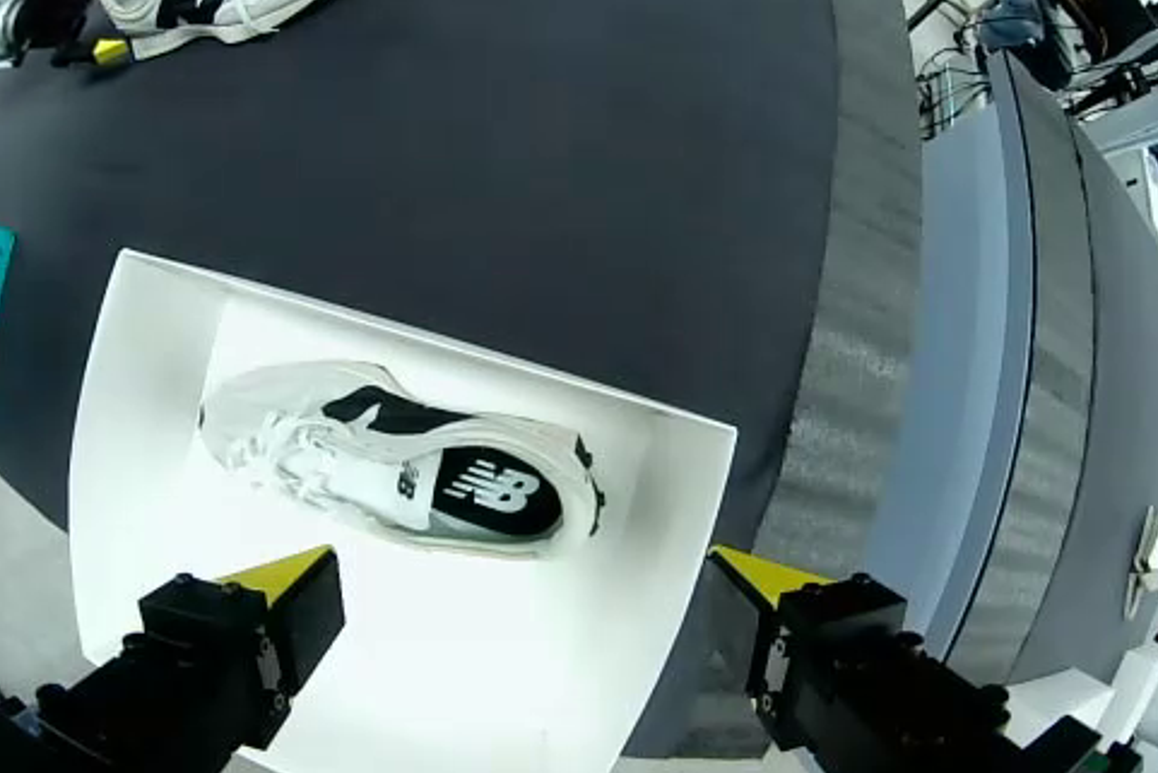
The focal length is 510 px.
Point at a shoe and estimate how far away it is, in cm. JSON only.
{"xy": [328, 434], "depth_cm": 29.0}
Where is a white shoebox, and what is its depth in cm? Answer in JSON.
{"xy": [473, 701], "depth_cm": 36.2}
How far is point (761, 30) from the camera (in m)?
0.397
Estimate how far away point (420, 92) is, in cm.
38.9
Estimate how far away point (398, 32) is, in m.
0.391
